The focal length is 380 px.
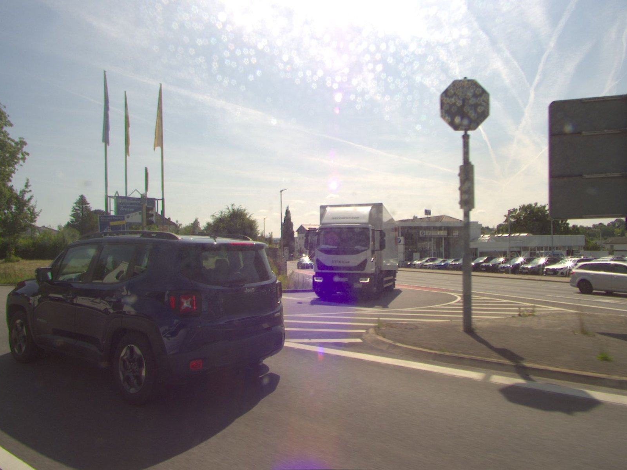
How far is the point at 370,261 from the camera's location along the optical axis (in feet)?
43.1

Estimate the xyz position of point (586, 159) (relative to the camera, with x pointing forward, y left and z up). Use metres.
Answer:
(9.10, -6.55, 1.74)

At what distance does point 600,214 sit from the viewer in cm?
900

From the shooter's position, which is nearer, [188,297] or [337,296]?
[188,297]

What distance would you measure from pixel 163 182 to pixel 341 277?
16825mm

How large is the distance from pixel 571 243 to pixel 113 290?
8917cm

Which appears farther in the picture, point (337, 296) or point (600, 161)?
point (337, 296)

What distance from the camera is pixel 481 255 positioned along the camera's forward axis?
75.9 metres

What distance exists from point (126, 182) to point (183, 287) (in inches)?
1035

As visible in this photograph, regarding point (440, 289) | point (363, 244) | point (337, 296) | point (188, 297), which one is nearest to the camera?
point (188, 297)

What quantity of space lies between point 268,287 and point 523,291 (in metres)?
19.5

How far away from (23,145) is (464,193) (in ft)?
142

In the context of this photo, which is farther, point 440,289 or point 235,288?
point 440,289

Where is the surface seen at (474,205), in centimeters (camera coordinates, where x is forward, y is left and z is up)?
(717, -303, 52)

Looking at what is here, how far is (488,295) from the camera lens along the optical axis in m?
17.0

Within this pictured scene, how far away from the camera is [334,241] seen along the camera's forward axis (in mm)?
14861

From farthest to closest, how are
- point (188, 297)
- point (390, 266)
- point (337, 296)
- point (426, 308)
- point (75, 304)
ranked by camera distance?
point (390, 266)
point (337, 296)
point (426, 308)
point (75, 304)
point (188, 297)

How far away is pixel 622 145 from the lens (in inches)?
351

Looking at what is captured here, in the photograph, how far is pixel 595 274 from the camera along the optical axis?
1740 cm

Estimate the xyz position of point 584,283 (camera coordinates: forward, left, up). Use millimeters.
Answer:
(17705, -12729, -2181)

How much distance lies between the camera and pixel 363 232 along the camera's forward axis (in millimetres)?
14696

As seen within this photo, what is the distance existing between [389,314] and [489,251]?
212 feet

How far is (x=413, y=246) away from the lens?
77.6m
